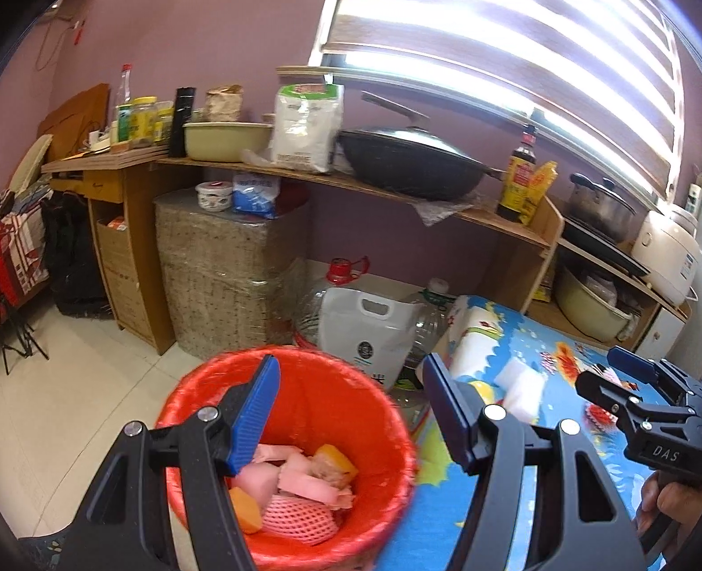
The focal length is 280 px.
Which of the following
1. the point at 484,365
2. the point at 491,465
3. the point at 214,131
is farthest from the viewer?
the point at 214,131

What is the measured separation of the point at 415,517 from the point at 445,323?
0.580 m

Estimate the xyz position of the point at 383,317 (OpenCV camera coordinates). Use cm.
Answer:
(8.1, 8.0, 67.9)

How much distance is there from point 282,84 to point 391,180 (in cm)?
55.0

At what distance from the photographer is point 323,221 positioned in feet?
2.818

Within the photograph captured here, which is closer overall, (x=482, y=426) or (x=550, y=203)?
(x=482, y=426)

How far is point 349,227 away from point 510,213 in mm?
481

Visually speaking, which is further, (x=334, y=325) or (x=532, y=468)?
(x=334, y=325)

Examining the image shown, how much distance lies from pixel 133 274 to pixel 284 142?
2.013ft

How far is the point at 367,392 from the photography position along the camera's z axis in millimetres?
312

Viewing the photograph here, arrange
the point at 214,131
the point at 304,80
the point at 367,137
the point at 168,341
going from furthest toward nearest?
the point at 168,341 → the point at 304,80 → the point at 214,131 → the point at 367,137

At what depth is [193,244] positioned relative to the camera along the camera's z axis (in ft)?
2.073

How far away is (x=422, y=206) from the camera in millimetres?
466

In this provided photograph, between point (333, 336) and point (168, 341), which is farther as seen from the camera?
point (168, 341)

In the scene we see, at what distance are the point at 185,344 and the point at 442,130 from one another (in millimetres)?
1090

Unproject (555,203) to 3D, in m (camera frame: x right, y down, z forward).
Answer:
(0.613, -0.248, 0.634)

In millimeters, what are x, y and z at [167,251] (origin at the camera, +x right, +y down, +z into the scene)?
(-531, -102, 667)

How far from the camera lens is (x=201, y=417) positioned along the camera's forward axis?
67 mm

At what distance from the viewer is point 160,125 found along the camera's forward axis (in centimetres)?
53.8

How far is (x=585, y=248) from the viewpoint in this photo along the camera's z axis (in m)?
0.435

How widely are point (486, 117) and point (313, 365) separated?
2.532ft

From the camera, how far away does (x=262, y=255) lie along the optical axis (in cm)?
61.1

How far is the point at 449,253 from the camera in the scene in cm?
82.4
